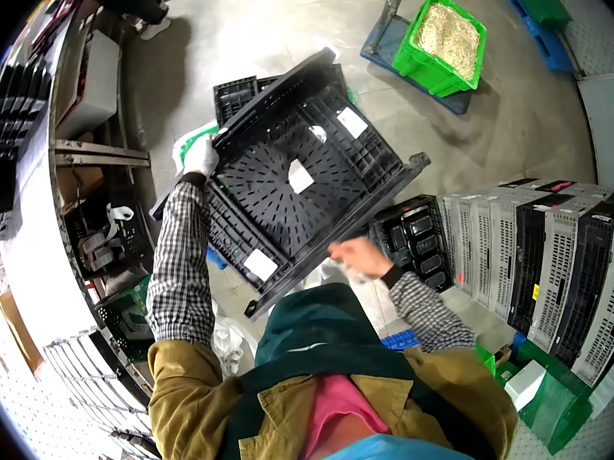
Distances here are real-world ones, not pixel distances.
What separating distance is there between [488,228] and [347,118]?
86.8 centimetres

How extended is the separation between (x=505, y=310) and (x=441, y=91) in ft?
3.94

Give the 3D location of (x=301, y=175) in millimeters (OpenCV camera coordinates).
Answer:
(-17, -149, 642)

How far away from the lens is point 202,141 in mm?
439

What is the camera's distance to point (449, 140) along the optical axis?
1.29 m

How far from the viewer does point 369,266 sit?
446mm

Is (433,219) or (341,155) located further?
(433,219)

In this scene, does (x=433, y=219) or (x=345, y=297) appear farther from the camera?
(x=433, y=219)

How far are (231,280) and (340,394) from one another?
1232 millimetres

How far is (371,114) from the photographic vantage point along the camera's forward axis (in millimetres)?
1173

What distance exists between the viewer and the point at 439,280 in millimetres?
1315

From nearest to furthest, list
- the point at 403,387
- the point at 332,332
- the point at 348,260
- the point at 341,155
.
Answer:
1. the point at 403,387
2. the point at 348,260
3. the point at 332,332
4. the point at 341,155

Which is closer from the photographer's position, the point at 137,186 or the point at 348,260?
the point at 348,260

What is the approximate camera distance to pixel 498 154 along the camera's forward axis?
128.1cm

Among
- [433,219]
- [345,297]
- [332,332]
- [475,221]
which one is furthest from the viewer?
[433,219]

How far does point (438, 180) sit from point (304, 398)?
149.1 centimetres

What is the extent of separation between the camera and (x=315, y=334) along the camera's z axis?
0.52 metres

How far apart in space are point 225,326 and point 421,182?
1.53 meters

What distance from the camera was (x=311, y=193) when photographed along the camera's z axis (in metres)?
0.65

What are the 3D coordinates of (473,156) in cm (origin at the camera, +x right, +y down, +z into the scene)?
(113.7, -51.5, 128.2)

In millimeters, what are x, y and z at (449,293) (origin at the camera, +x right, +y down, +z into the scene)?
(1105, 501, 1566)

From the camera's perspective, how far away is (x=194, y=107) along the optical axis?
1.07m

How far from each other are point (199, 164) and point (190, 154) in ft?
0.13
